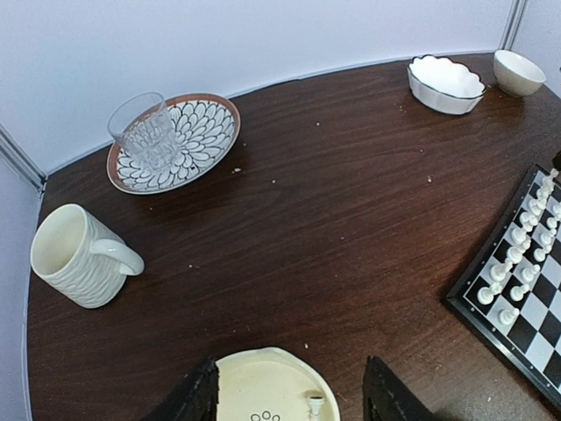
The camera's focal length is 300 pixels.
the white pawn at column 507, row 316 L/R of the fingertips = right
left or right from the jaws to the black-and-white chequered board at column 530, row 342 = right
TCP approach distance the white pawn at column 507, row 316 (mm) = 105
wrist frame vert delta from the gripper axis to the black-and-white chequered board (mm; count up as positive) = -114
the black-and-white chequered board along-axis distance ahead of gripper (mm) = 81
